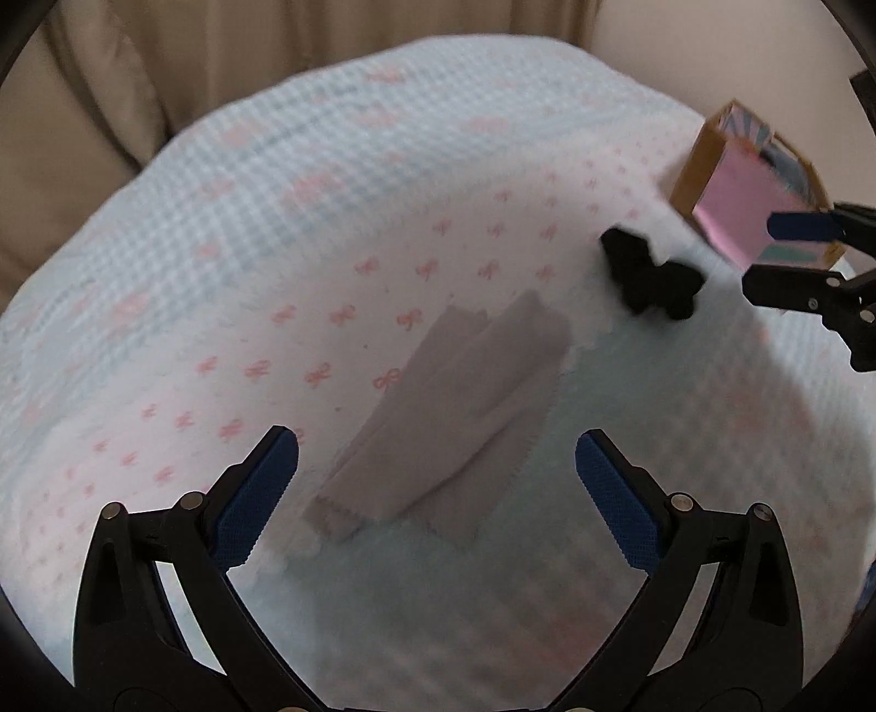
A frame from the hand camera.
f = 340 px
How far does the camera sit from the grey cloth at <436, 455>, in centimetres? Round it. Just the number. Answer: 14
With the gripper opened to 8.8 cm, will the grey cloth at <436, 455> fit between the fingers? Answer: Yes.
